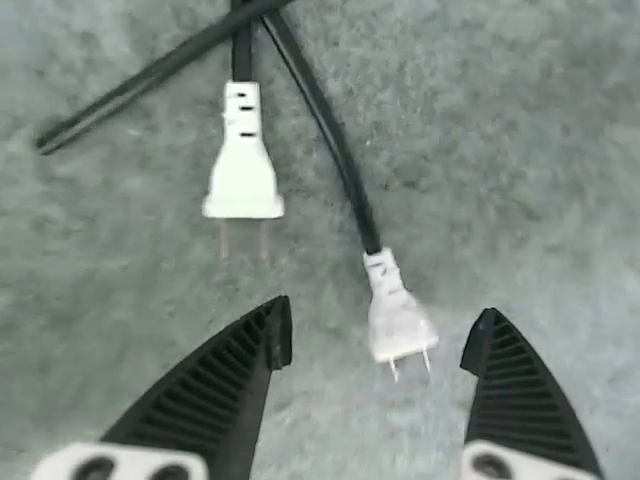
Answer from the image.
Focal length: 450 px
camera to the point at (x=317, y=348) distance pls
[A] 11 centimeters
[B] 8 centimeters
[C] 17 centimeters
C
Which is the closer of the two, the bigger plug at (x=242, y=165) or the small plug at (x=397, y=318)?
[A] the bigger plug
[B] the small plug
A
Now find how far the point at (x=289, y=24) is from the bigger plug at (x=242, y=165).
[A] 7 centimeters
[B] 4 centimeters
B
